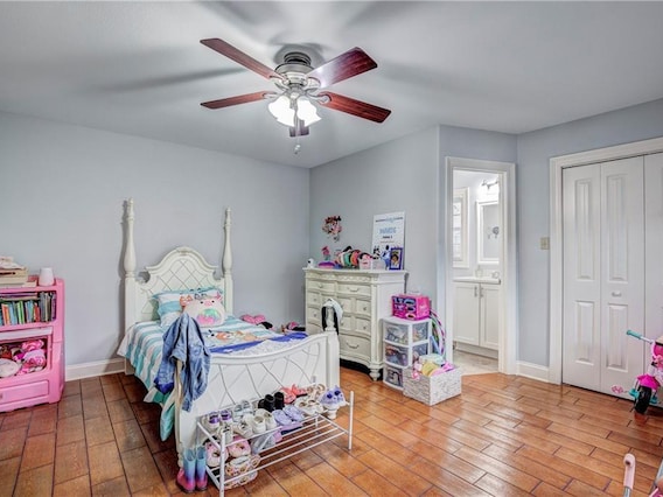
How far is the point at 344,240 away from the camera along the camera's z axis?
4668mm

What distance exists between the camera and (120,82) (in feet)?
8.96

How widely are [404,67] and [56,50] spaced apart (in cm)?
224

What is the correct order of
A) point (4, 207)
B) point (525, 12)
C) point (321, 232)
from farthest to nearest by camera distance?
point (321, 232) > point (4, 207) > point (525, 12)

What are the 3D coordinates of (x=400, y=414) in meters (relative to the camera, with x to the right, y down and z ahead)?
(0.56, 1.33, 2.81)

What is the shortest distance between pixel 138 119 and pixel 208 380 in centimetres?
264

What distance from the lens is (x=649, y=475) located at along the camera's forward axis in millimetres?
1982

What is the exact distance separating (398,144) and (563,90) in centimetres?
161

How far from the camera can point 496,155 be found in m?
3.67

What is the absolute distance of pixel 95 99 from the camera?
3.07m

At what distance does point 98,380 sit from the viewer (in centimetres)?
361

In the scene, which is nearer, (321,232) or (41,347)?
(41,347)

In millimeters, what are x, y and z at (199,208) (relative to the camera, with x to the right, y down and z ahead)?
(-1595, -489, 4382)

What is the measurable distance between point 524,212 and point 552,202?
29cm

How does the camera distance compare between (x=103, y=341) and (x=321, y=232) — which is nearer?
(x=103, y=341)

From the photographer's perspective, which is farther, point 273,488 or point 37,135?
point 37,135

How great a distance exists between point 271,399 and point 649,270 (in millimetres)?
3253

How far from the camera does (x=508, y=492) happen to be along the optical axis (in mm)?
1862

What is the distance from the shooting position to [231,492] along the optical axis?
193 centimetres

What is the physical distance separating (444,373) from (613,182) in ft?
7.56

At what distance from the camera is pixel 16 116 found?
11.4 feet

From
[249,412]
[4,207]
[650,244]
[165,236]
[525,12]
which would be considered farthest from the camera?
[165,236]

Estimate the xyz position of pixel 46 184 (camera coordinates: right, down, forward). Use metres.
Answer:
(-2.75, -0.62, 3.57)
